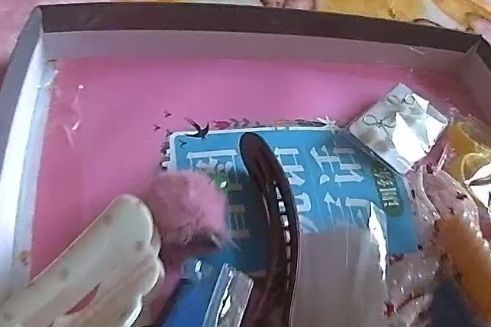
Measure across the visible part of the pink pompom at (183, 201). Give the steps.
True size ≈ 3.5 cm
Edge pixels: (172, 170), (203, 253)
Size in the image = √((203 − 172)² + (253 − 170)²) = 89 px
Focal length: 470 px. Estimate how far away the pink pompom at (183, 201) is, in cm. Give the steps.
Depth = focal length × true size / size in the image = 470 × 3.5 / 89 = 18.5 cm
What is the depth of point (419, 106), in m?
0.277
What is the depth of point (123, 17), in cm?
24.2
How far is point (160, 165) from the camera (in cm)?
22.0
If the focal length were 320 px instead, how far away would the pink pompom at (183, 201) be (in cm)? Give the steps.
Depth = focal length × true size / size in the image = 320 × 3.5 / 89 = 12.6 cm
